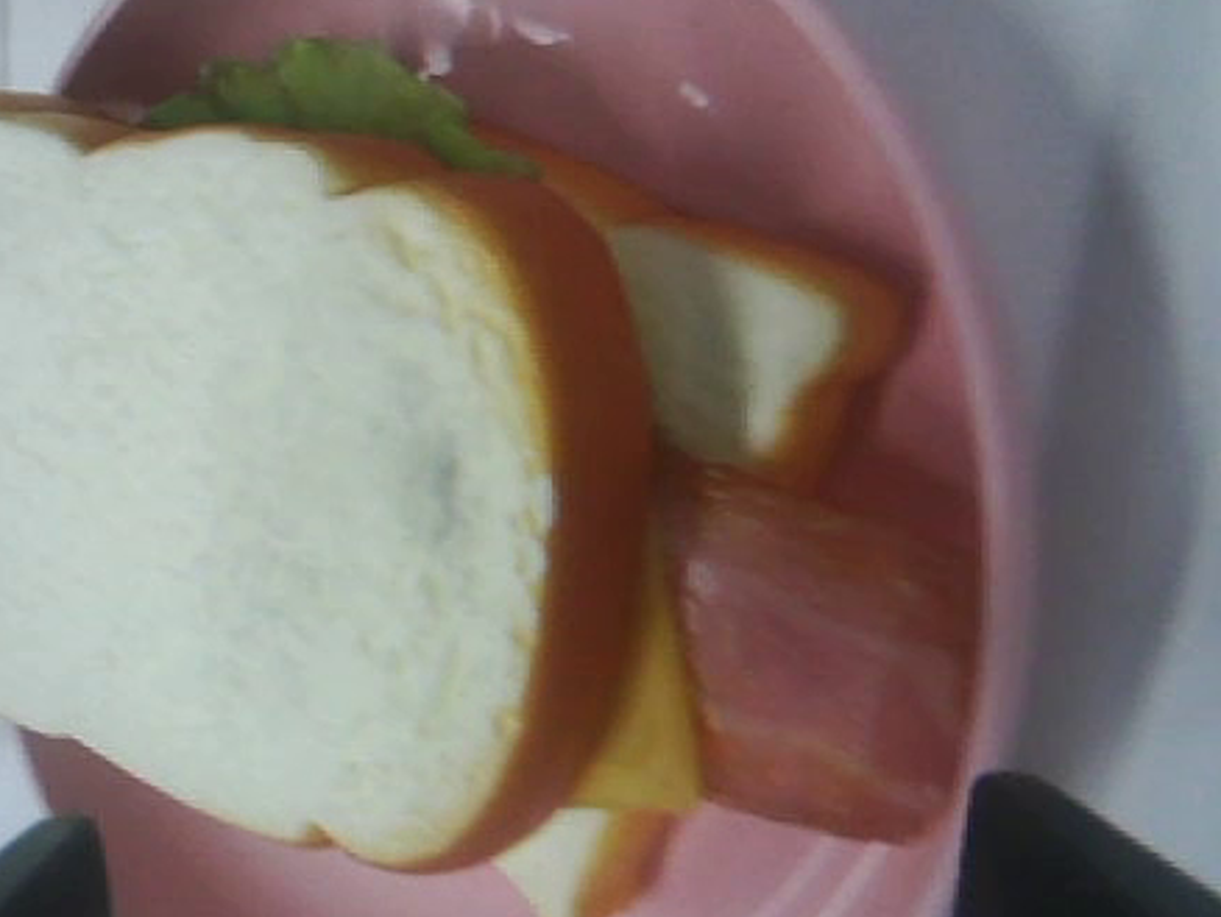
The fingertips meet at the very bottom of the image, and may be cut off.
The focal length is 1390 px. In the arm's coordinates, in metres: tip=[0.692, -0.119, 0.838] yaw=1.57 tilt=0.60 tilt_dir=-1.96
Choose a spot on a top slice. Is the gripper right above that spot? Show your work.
Top slice: pixel (271, 489)
Going straight down, the gripper lands at: (779, 717)
Error right in the picture ≈ -0.066 m
Error up in the picture ≈ 0.027 m
Picture right, in the arm's axes = (cos(yaw), sin(yaw)) = (cos(1.57), sin(1.57)) = (0.001, 1.000)
Picture up, in the arm's axes = (-sin(yaw), cos(yaw)) = (-1.000, 0.001)
Move = error right × picture right + error up × picture up = -0.066 × (0.001, 1.000) + 0.027 × (-1.000, 0.001) = (-0.027, -0.066) m
New position = tip + move = (0.692, -0.119) + (-0.027, -0.066) = (0.665, -0.185) m
Distance to move = √((-0.027)² + (-0.066)²) = 0.071 m
Lined up (within 0.02 m)? 0.071 ≥ 0.02, so no
